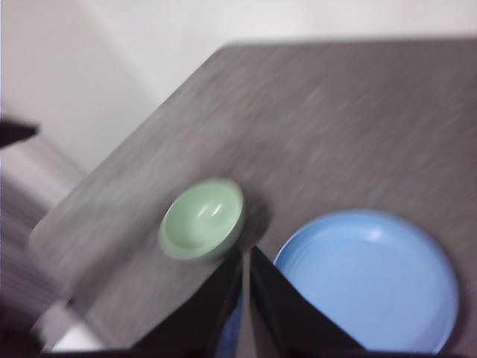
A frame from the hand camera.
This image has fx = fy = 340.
What's the left-right separation from the fingertips to the plate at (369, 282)? Measure in cm. Answer in JSON. Use signs: + is right.
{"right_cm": 14.8}
left or right to line up w/ the bowl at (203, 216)? Answer in JSON.
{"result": "left"}
Question for the scene: gripper goes 80 cm ahead in its facing direction — is the bowl still beyond it? Answer in JSON.
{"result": false}
